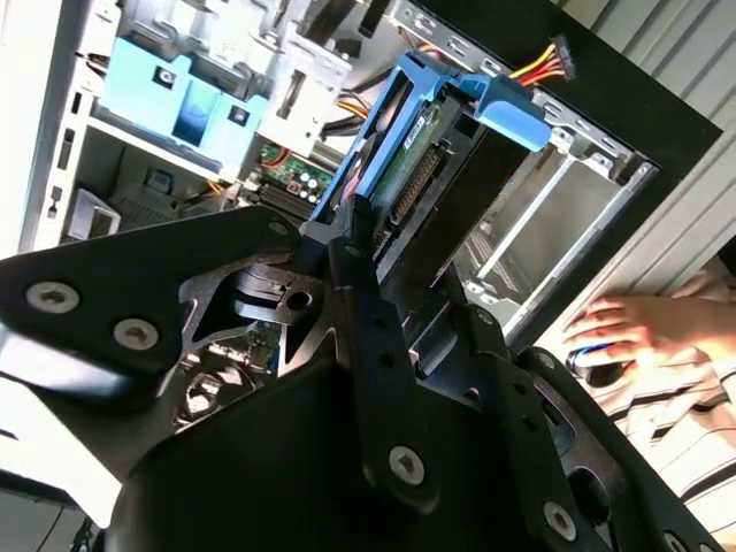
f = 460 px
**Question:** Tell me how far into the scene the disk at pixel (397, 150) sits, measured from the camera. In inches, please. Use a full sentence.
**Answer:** Along the camera's viewing axis, the disk at pixel (397, 150) is 6.1 in out.

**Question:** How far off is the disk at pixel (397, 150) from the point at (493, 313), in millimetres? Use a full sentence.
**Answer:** The vector from the point at (493, 313) to the disk at pixel (397, 150) has a length of 232 mm.

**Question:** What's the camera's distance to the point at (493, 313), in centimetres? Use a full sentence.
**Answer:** In camera coordinates, the point at (493, 313) has a depth of 35.6 cm.

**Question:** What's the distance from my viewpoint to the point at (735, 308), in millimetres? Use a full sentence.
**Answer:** The point at (735, 308) has a depth from the camera of 526 mm.

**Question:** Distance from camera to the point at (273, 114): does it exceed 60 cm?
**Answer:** No

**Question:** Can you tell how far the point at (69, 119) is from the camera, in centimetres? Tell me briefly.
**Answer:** The depth of the point at (69, 119) is 25.2 cm.

